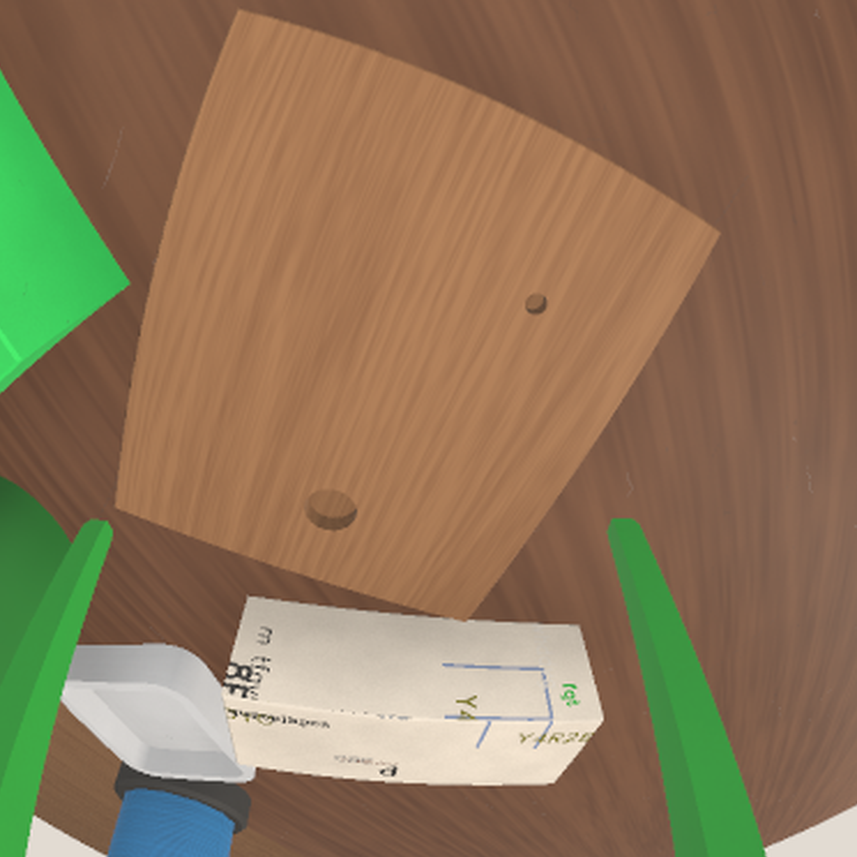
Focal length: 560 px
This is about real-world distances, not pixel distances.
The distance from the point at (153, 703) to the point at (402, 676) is 142 mm.
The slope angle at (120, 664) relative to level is 90 degrees.
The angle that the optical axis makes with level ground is 60 degrees.
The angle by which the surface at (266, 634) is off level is 90 degrees.
